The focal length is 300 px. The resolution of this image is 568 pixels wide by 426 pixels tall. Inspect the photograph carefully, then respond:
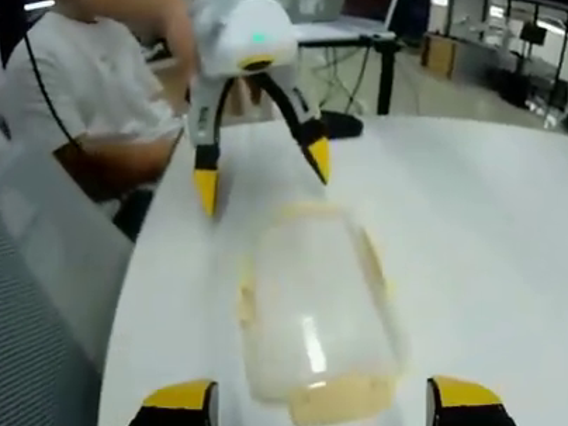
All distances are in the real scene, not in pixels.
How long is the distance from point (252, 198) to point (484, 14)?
506.6 centimetres

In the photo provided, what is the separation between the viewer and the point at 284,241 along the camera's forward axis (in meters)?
0.272

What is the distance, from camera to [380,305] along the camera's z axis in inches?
8.29

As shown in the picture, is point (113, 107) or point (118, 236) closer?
point (118, 236)

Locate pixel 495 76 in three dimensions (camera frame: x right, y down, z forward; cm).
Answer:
(314.0, -222.9, 338.6)

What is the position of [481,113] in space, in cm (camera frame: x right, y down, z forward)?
(217.2, -119.9, 269.5)

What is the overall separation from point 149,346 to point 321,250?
0.546ft

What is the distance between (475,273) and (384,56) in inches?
24.45

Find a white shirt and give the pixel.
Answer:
(90, 79)

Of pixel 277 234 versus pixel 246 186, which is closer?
pixel 277 234

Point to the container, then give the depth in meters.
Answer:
(315, 317), 0.208 meters

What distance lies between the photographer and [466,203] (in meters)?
0.302

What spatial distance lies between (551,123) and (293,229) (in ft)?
14.433

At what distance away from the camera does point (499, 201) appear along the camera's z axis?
0.302 m

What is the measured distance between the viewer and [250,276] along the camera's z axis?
24.4 centimetres

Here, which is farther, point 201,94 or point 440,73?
point 440,73

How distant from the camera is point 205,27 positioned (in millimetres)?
179

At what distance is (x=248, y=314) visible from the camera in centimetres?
21.5

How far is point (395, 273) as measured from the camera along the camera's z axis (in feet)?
0.766
